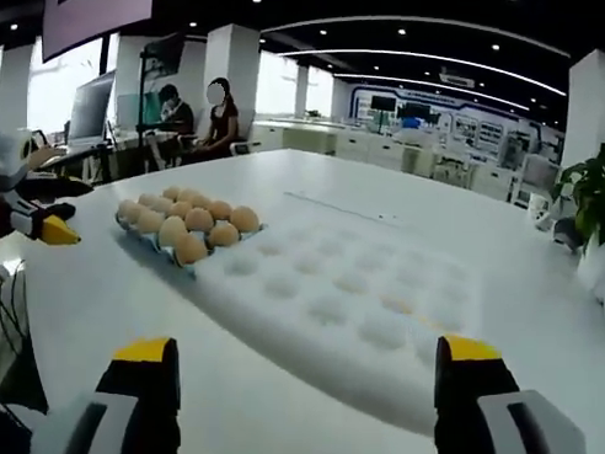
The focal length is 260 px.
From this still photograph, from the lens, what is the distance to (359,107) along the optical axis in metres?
6.07

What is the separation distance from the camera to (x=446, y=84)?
16.626 ft

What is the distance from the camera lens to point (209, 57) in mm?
3885

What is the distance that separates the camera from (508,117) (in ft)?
15.18

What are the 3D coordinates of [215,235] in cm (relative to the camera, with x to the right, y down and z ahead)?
(-10.8, 1.1, 31.3)

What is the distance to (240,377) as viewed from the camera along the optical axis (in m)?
0.18

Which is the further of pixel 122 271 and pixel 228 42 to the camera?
pixel 228 42

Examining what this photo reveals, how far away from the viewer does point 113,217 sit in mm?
422

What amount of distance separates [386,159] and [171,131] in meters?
2.34

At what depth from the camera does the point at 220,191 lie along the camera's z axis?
607 millimetres

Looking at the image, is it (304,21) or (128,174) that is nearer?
(128,174)

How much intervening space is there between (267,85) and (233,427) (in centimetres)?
630.9

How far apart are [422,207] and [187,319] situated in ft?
1.96

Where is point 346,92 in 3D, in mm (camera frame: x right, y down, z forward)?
(1136, -3510, 6088)

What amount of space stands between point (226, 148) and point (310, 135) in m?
1.64

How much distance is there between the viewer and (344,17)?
10.464ft

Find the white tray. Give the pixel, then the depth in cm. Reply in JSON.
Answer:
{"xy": [351, 309], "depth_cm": 22.8}

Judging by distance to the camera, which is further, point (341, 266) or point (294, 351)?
point (341, 266)
